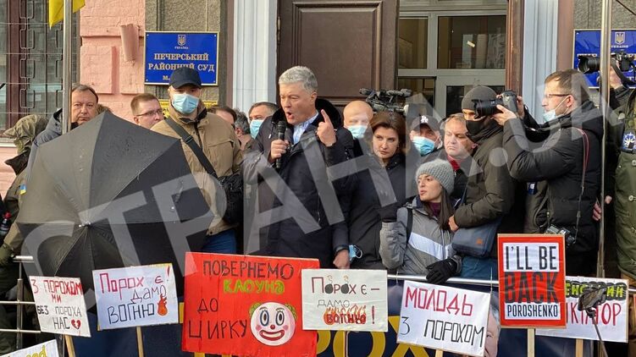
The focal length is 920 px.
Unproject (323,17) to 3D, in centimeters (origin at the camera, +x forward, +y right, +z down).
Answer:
(838, 5, -147)

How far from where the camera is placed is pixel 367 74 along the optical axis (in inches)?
326

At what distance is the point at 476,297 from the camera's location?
449 centimetres

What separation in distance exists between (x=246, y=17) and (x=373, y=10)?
1154 millimetres

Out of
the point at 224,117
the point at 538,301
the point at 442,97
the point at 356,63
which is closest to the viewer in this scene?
the point at 538,301

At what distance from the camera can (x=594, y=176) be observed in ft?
16.3

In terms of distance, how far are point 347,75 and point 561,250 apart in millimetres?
4132

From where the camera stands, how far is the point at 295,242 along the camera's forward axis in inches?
199

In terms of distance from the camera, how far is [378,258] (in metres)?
5.16

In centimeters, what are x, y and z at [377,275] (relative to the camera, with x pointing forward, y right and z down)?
(459, 30, 48)

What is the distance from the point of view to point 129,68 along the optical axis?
8500 mm

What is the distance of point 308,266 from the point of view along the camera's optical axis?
4.69m

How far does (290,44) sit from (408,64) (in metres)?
3.57

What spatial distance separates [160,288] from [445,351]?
4.95 feet

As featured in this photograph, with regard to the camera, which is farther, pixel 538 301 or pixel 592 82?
pixel 592 82

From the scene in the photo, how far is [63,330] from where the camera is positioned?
4.74m

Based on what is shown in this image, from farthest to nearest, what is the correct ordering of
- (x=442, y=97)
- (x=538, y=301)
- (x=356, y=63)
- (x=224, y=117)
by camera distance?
(x=442, y=97) > (x=356, y=63) > (x=224, y=117) > (x=538, y=301)

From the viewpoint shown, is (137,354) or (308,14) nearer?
(137,354)

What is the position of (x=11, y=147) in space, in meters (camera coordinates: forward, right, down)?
(8.88, -2.96, -0.30)

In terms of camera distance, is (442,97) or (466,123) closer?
(466,123)

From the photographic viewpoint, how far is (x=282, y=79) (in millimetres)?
5188

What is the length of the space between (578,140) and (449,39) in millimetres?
6898

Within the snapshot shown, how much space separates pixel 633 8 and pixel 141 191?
15.0 feet
